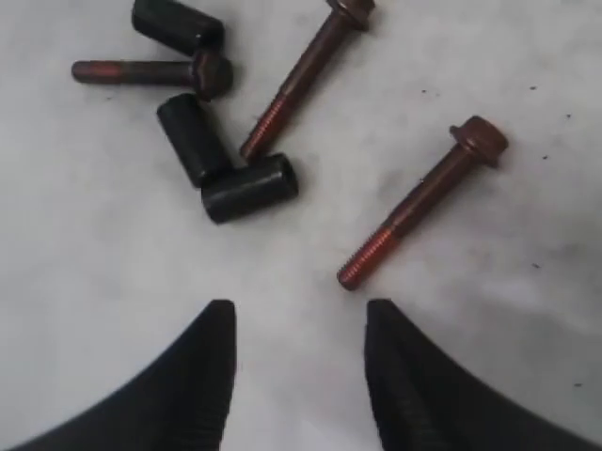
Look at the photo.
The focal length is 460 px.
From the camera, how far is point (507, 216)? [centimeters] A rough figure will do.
16 cm.
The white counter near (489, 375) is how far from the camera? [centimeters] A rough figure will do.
16 cm.
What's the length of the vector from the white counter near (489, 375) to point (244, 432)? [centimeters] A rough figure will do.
9 cm.
